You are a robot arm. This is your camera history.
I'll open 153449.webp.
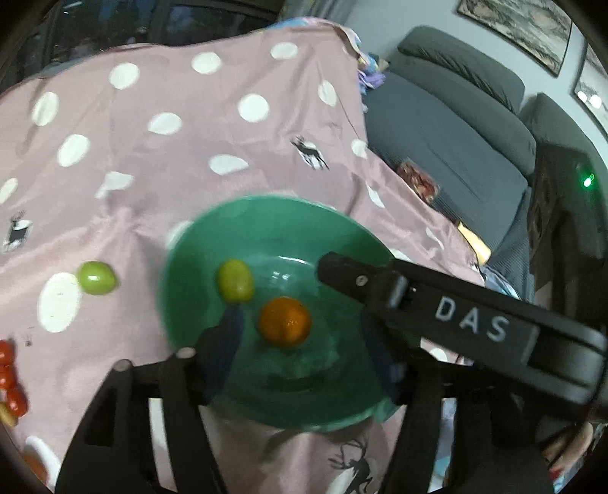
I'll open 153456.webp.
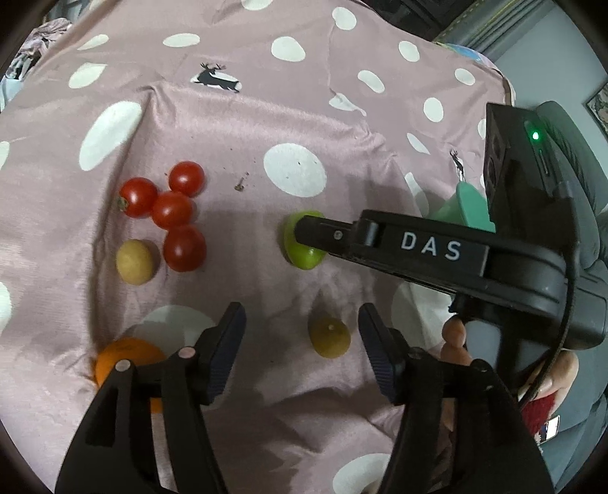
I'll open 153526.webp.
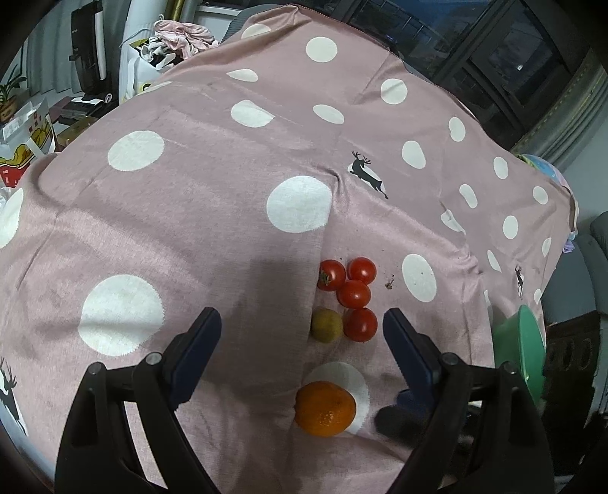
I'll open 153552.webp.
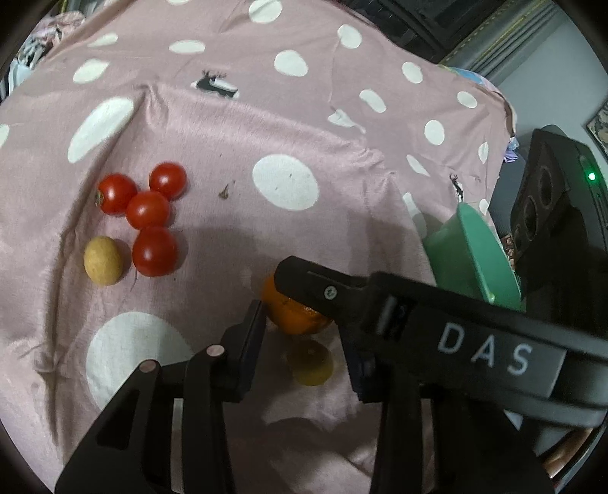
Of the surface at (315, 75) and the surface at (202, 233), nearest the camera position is the surface at (202, 233).
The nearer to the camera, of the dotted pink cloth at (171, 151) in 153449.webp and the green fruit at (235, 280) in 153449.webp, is the green fruit.
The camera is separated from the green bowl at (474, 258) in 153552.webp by 15.5 cm.
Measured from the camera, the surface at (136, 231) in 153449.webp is 18.9 cm away.
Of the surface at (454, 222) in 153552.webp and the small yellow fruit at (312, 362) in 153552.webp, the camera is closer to the small yellow fruit at (312, 362) in 153552.webp.
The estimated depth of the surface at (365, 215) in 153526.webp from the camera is 26.6 cm.
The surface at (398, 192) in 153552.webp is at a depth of 23.9 cm.
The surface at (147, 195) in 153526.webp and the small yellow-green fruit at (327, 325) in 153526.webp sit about 18.8 cm from each other.
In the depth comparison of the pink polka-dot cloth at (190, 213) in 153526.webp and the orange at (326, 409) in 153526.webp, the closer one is the orange.
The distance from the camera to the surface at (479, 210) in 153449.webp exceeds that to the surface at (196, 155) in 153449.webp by 16.0 cm.
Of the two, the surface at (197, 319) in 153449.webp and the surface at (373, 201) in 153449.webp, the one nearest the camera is the surface at (197, 319) in 153449.webp.
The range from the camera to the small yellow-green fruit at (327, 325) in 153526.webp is 16.4 cm.
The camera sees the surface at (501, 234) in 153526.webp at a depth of 47.4 cm.
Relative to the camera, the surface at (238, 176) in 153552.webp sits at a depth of 18.1 cm.
